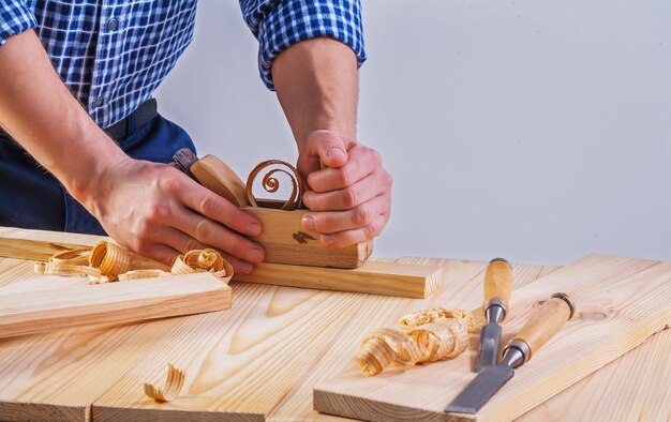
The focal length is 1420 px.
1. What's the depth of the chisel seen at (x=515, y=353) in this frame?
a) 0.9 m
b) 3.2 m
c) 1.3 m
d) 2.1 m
c
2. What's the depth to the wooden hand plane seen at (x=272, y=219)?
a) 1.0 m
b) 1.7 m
b
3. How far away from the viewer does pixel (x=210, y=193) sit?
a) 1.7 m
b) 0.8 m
a
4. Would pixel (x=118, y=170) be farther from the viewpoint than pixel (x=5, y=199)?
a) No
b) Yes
a
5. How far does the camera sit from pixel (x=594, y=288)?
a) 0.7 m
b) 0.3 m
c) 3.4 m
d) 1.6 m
d
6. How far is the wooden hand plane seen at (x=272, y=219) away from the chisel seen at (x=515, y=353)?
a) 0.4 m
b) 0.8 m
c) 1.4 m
a
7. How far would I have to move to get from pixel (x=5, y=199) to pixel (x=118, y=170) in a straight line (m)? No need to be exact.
0.4 m
